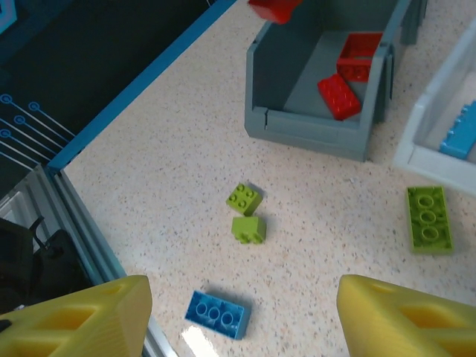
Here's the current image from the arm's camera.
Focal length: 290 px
> In a mirrored copy of this image, which would be further left, the blue lego at pixel [216, 314] or the long green lego at pixel [430, 233]?
Options: the blue lego | the long green lego
the long green lego
> Would it be false to say the long green lego at pixel [430, 233] is to the left of the blue lego at pixel [216, 314] from the camera's view?
Options: no | yes
yes
